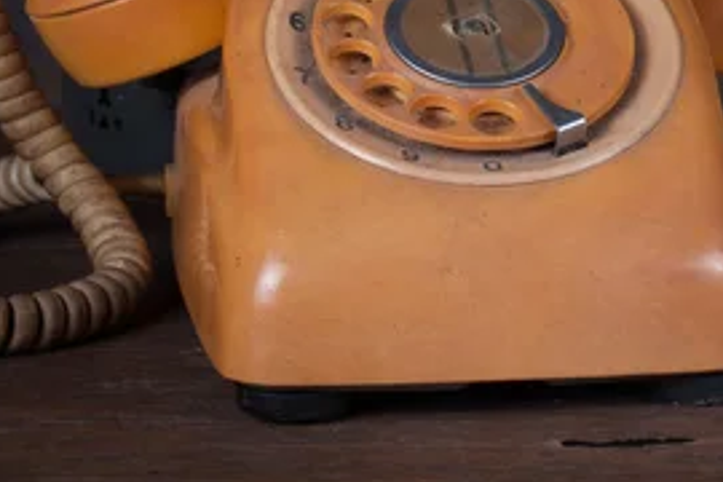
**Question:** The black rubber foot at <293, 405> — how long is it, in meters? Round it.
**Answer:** 0.03

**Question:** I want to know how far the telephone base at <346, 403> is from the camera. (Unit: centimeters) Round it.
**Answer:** 94

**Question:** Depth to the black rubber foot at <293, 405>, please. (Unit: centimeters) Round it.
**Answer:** 93

